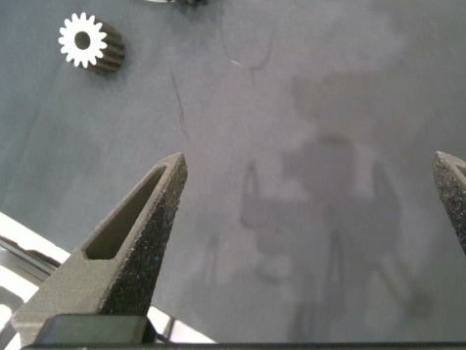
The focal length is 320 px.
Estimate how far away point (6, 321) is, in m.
0.357
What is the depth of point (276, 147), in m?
0.268
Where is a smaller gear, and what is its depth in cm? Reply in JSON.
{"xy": [93, 47], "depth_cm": 25.5}
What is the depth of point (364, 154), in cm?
25.9
